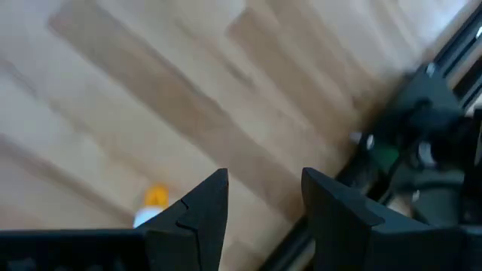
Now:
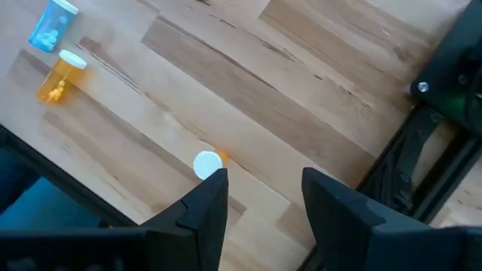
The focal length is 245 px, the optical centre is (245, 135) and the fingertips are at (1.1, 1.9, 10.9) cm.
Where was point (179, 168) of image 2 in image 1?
[107, 207]
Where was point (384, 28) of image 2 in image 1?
[347, 72]
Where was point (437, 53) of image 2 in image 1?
[385, 112]
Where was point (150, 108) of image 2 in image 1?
[61, 128]
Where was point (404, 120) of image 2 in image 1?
[345, 165]
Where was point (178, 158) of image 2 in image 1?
[106, 194]
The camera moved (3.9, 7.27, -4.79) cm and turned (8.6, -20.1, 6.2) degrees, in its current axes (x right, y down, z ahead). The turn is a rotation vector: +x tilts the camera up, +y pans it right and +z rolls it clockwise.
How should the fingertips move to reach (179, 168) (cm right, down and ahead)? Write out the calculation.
Match in image 1: (107, 207)
Lens distortion: small
With the camera's turn undone = (107, 207) rotated by (-8.6, 20.1, -6.2) degrees = (210, 248)
Disparity in y = 248 - 168 = 80 px
Pixels from centre = 248 - 135 = 113 px
Depth = (focal length · move down - pixels from centre · move ahead) / disparity = (245 · 7.27 - 113 · (-4.79)) / 80 = (1781.15 - (-541.27)) / 80 = 2322.42 / 80 = 29.0 cm
Right of the camera = (x - centre x) · depth / focal length = (179 - 245) · 29.0 / 245 = -7.8 cm
Down from the camera = (y - centre y) · depth / focal length = (168 - 135) · 29.0 / 245 = 3.9 cm
From the fingertips = (right, down, depth) - fingertips = (-7.8, 3.9, 29.0) - (1.1, 1.9, 10.9) = (-8.9, 2.0, 18.1) cm
Between the fingers? no
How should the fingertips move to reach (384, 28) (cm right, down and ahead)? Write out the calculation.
Match in image 1: (347, 72)
Lens distortion: small
With the camera's turn undone = (347, 72) rotated by (-8.6, 20.1, -6.2) degrees = (456, 82)
Disparity in x = 456 - 384 = 72 px
Pixels from centre = 456 - 245 = 211 px
Depth = (focal length · move right - pixels from centre · move ahead) / disparity = (245 · 3.9 - 211 · (-4.79)) / 72 = (955.5 - (-1010.69)) / 72 = 1966.19 / 72 = 27.3 cm
Right of the camera ≈ 15.6 cm
Down from the camera ≈ -12.2 cm
From the fingertips = (right, down, depth) - fingertips = (15.6, -12.2, 27.3) - (1.1, 1.9, 10.9) = (14.5, -14.1, 16.4) cm
Between the fingers? no
